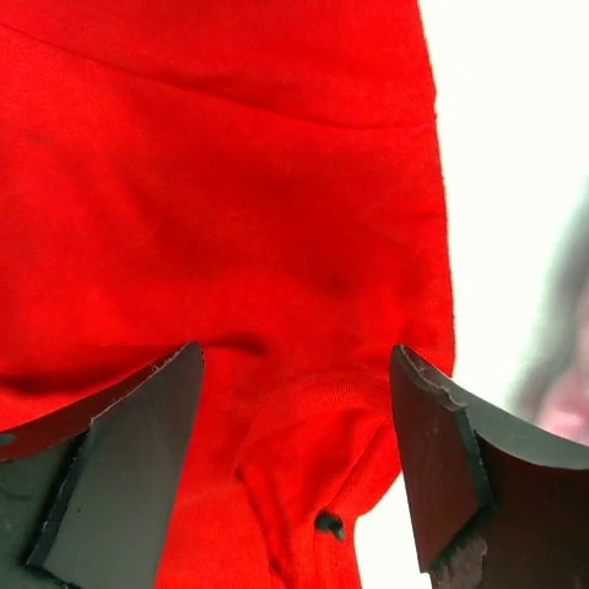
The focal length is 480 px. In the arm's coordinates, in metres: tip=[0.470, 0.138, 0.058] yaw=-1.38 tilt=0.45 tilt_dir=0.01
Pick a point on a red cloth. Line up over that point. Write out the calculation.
Red cloth: at (160, 174)
Where the gripper would land: (289, 296)
Gap right in the image ≈ -0.043 m
Gap up in the image ≈ 0.048 m
Image right, in the arm's axes = (cos(yaw), sin(yaw)) = (cos(-1.38), sin(-1.38)) = (0.190, -0.982)
Image up, in the arm's axes = (-sin(yaw), cos(yaw)) = (0.982, 0.190)
Move = gap right · image right + gap up · image up = -0.043 · (0.190, -0.982) + 0.048 · (0.982, 0.190) = (0.039, 0.051) m
Goal = tip + move = (0.470, 0.138) + (0.039, 0.051) = (0.509, 0.189) m
Length of the move = √(0.039² + 0.051²) = 0.064 m
Lined up before moving (within 0.02 m)? 0.064 ≥ 0.02, so no
